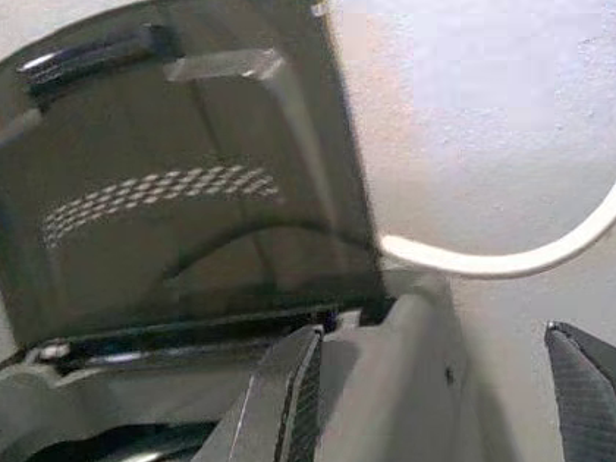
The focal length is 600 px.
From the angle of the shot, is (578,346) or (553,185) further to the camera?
(553,185)

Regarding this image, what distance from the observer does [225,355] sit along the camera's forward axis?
1.830 feet

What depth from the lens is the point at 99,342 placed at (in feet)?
2.03

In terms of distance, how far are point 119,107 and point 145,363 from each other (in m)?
0.24

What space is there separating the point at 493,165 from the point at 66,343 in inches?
18.86

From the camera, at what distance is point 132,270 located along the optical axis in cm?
60.7

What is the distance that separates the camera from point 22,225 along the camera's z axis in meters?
0.63

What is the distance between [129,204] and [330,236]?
0.664 ft

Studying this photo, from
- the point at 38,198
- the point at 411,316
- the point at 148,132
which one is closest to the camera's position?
the point at 411,316

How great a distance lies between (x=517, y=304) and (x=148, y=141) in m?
0.41

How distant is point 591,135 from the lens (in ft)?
1.83

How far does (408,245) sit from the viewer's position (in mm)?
486

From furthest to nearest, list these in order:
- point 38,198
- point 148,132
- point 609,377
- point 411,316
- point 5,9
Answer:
1. point 5,9
2. point 38,198
3. point 148,132
4. point 411,316
5. point 609,377

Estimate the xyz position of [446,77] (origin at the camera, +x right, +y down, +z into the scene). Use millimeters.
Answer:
(140, -155, 594)

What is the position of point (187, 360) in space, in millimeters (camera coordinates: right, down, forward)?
(-114, 124, 574)

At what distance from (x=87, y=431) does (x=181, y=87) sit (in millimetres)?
363

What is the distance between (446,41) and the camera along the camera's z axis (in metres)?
0.59

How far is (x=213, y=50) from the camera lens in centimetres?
50.1

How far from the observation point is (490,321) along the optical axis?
63.9 centimetres

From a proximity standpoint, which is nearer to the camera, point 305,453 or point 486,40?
point 305,453

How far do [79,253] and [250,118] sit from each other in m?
0.24

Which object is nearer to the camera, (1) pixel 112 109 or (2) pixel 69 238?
(1) pixel 112 109

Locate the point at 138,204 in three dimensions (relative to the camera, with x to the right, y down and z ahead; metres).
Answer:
(-0.158, -0.024, 0.578)
